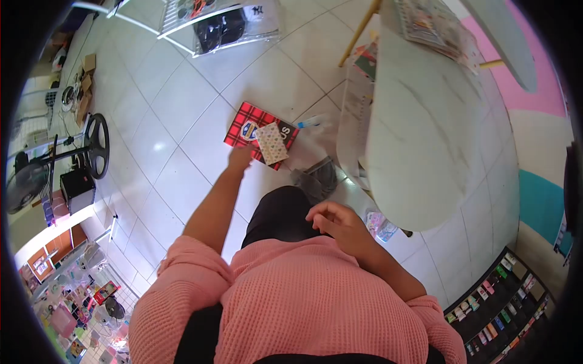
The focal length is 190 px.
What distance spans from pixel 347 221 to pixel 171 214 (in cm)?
89.3

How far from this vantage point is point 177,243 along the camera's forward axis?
0.989ft

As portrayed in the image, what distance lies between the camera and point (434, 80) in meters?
0.232

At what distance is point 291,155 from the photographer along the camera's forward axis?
71.1 cm

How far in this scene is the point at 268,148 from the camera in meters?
0.663

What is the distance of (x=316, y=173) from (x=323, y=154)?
8.0cm

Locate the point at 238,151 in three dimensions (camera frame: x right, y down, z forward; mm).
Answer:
(-150, -104, 500)

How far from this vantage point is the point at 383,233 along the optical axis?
76.5 cm

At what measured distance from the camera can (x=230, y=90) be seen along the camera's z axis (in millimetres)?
644

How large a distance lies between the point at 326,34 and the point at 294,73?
0.247 m

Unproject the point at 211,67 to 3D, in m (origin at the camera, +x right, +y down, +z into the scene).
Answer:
(-0.337, -0.506, 0.604)

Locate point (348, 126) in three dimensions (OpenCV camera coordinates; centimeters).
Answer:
(17.8, -19.8, 55.3)

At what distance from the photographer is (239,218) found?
2.610 ft

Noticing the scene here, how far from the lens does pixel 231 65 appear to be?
60.2 cm

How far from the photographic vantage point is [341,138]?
1.872 feet
